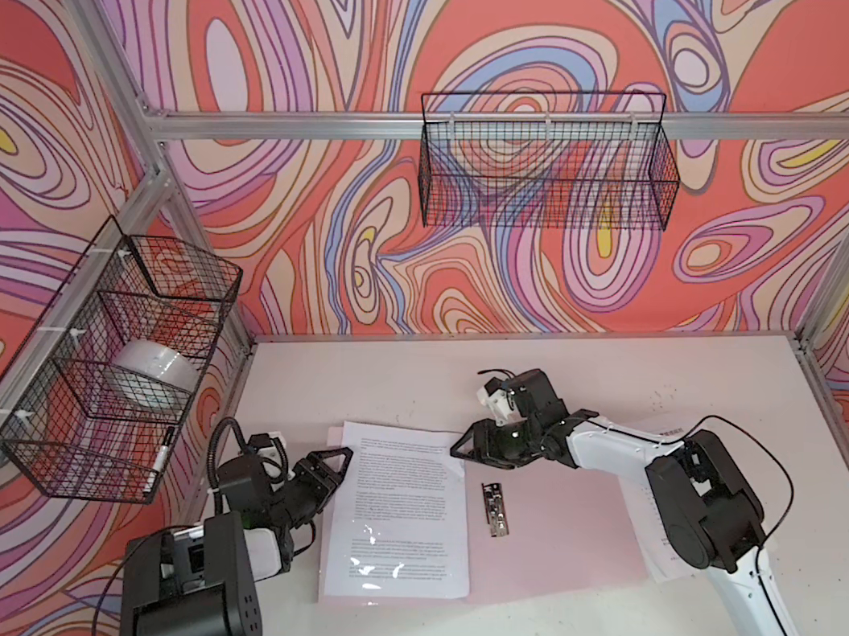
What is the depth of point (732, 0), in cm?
82.8
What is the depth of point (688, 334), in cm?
128.4
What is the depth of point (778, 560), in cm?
92.7
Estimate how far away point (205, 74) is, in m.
0.87
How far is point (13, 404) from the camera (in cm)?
63.8
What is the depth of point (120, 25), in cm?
82.1
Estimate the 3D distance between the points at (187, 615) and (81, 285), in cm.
52.1
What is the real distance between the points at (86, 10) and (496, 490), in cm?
88.6
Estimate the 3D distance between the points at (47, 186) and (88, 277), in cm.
11.7
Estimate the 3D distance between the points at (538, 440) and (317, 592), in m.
0.38
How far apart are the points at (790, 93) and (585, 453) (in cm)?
66.5
